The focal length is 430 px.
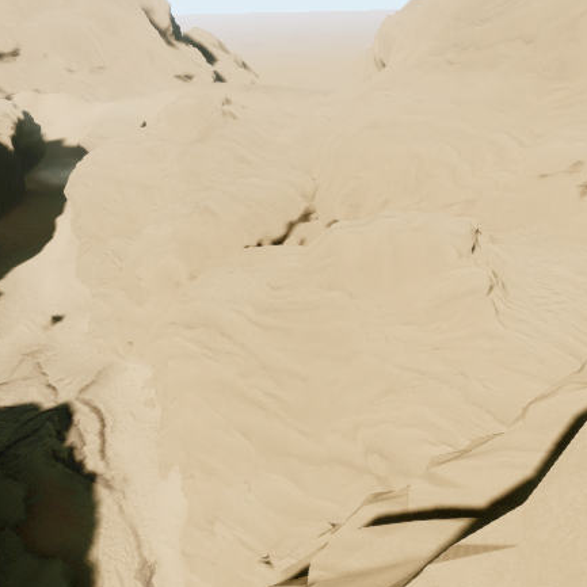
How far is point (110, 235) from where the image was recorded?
39.2 m

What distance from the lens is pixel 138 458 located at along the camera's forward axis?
26.9m

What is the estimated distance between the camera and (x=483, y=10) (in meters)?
27.2

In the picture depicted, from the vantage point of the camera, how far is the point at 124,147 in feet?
139

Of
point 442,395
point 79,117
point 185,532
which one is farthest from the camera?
point 79,117

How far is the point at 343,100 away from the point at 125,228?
22.2 meters

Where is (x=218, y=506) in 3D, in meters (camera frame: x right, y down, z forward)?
(-3.30, 9.48, 18.93)

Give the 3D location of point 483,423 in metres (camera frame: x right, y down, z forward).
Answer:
(6.11, 4.20, 13.71)

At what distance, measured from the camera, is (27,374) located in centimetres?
3357

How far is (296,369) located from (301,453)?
3704mm

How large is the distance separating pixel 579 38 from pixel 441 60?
713 cm

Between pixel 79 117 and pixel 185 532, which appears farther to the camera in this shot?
pixel 79 117

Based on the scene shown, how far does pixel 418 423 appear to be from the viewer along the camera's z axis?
14524 millimetres

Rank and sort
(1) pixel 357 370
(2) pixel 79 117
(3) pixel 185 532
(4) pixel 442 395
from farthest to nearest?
(2) pixel 79 117
(3) pixel 185 532
(1) pixel 357 370
(4) pixel 442 395

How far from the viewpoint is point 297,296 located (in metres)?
21.6

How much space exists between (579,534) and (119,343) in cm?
3523

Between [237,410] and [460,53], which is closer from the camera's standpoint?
[237,410]

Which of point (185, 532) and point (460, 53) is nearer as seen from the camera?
point (185, 532)

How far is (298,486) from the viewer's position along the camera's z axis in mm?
18269

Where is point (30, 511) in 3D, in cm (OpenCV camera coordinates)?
(-1458, 1215, 2377)

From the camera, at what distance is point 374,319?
19022mm

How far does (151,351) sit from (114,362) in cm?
1117

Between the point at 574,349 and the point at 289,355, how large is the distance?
37.3ft
